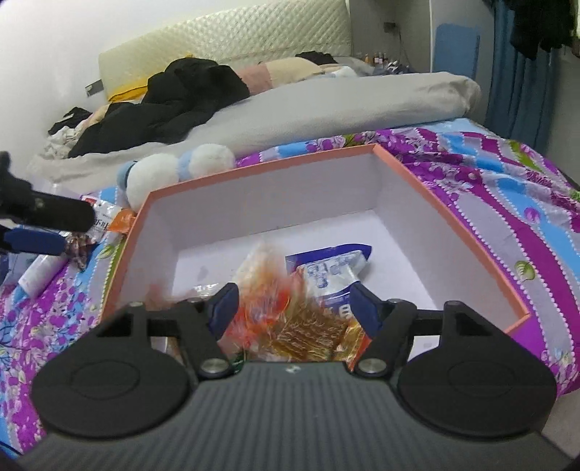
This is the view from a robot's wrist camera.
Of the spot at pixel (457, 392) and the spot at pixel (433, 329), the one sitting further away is the spot at pixel (433, 329).
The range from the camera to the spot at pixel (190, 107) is 0.779 m.
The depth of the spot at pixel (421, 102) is 0.680 m.
